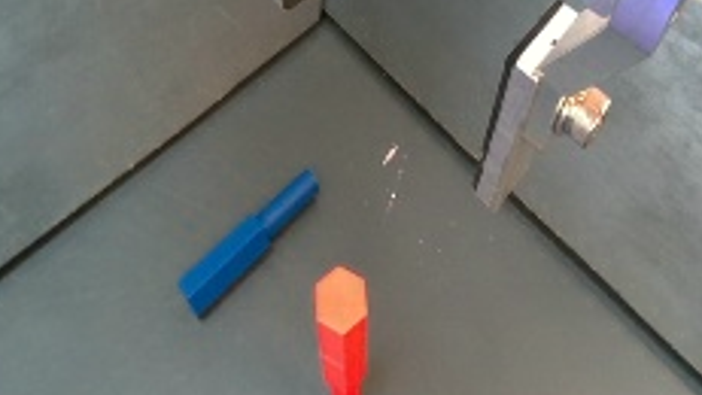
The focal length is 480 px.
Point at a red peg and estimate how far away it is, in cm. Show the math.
Position in the image: (341, 296)
Edges: (320, 343), (366, 343)
Size in pixels = 366 − 320 = 46 px
Actual size ≈ 1.9 cm
Depth = focal length × actual size ÷ size in pixels = 480 × 1.9 ÷ 46 = 19.8 cm
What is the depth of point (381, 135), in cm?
36.3
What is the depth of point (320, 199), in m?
0.34
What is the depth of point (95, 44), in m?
0.32
